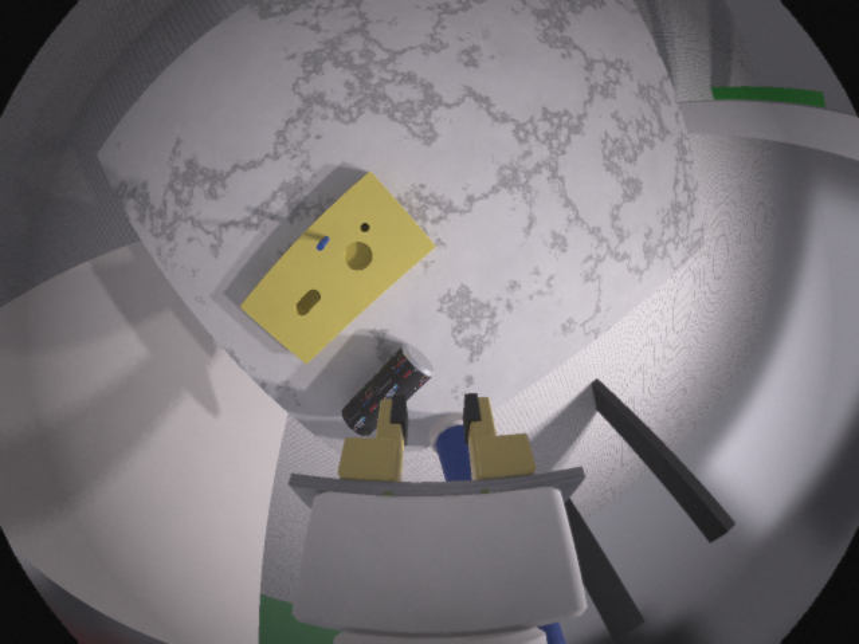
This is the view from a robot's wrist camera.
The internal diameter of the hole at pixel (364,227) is 0.010 metres.
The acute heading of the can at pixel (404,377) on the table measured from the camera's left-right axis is 46 degrees.
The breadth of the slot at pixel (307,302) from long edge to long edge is 0.017 metres.
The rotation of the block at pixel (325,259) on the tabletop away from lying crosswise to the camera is 39 degrees.
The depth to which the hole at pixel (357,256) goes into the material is 0.013 metres.
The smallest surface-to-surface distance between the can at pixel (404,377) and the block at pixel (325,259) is 0.066 metres.
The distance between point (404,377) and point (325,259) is 0.160 metres.
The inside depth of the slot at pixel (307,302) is 0.020 metres.
